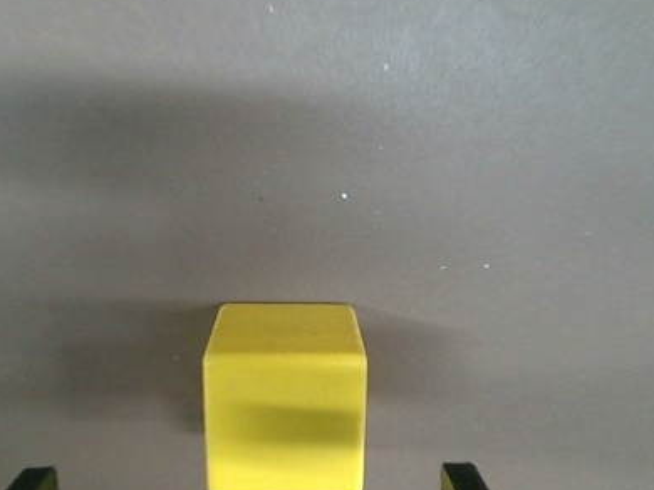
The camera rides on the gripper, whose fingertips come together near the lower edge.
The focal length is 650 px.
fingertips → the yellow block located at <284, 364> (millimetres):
41
